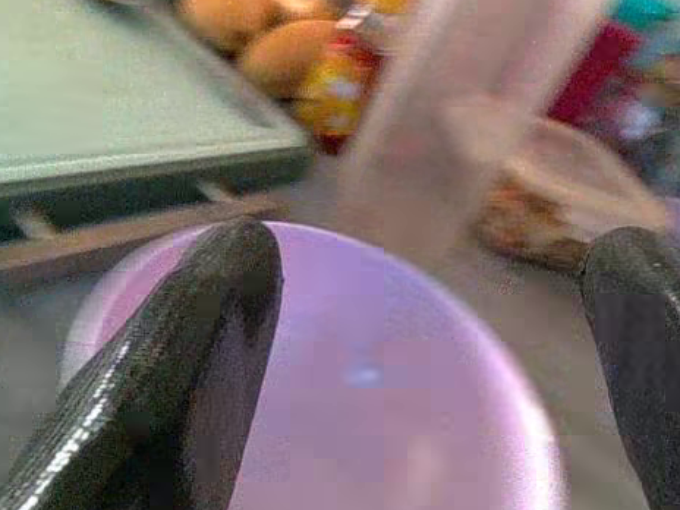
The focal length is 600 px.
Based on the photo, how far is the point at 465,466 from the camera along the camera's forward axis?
19.7 cm

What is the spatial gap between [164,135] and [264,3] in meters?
0.205

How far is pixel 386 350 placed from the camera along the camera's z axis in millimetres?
227

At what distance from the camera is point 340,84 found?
0.394m

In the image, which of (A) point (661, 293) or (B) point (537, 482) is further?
(B) point (537, 482)

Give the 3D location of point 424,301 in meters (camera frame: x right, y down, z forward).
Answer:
(0.032, 0.017, 0.226)

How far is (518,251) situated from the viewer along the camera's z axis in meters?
0.400

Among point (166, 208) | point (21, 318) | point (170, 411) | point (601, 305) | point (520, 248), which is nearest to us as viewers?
point (170, 411)

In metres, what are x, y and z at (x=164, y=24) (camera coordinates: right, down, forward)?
(-0.123, -0.162, 0.416)

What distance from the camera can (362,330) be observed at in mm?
227

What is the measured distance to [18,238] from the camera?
0.246 meters

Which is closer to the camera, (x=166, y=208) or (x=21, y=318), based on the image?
(x=21, y=318)

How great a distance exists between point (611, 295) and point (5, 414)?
18.3cm

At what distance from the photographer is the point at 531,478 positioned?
0.173m

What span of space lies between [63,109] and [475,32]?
7.93 inches

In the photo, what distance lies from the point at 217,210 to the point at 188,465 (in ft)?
0.764

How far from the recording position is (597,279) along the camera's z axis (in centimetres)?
9.3

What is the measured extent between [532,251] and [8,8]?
1.171 ft

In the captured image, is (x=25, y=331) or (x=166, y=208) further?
(x=166, y=208)

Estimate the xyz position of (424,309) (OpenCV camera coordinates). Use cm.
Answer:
(3.2, 2.1, 22.6)

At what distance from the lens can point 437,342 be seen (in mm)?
222

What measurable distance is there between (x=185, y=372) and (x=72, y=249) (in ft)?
0.627

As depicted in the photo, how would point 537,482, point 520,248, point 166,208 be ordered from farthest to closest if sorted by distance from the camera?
point 520,248 → point 166,208 → point 537,482
